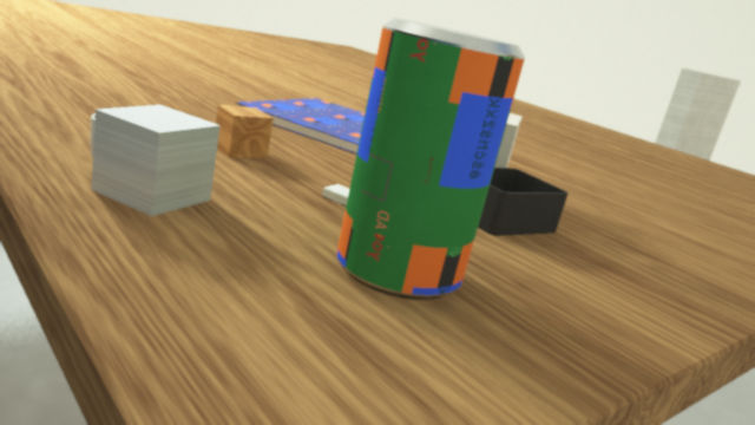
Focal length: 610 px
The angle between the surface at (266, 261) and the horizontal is 0°.
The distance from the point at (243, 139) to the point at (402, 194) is 214 millimetres.
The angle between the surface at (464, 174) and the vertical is 0°.
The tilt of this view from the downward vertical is 71°.
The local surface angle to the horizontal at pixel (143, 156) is 90°.
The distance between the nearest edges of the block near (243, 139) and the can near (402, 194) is 157 millimetres.
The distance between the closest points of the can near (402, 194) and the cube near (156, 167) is 89 millimetres.
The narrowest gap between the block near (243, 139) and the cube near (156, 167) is 80 millimetres.
